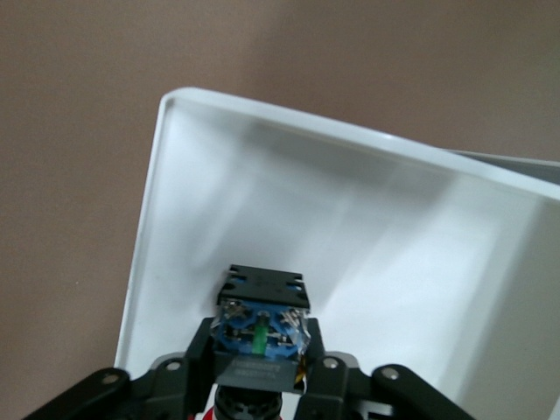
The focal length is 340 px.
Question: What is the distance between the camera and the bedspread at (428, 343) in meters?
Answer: Not in view.

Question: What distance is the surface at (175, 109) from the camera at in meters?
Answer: 0.156 m.

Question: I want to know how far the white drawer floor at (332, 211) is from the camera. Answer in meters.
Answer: 0.169 m.

